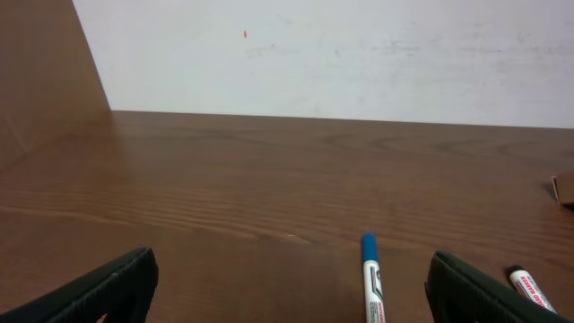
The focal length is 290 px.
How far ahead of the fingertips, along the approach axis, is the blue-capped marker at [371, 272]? 125mm
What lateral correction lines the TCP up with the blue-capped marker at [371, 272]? 77mm to the right
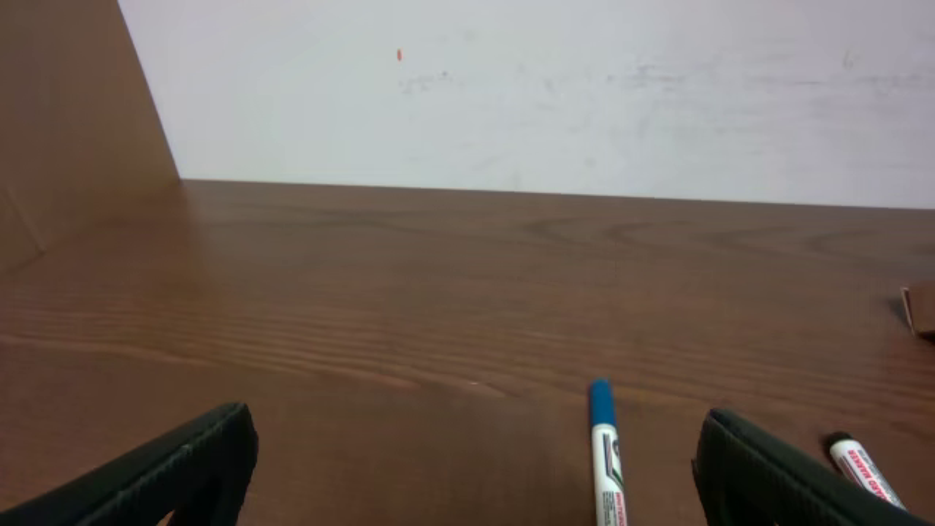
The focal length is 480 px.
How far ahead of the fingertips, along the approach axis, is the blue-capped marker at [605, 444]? 124mm
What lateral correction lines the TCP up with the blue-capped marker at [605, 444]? 76mm to the right
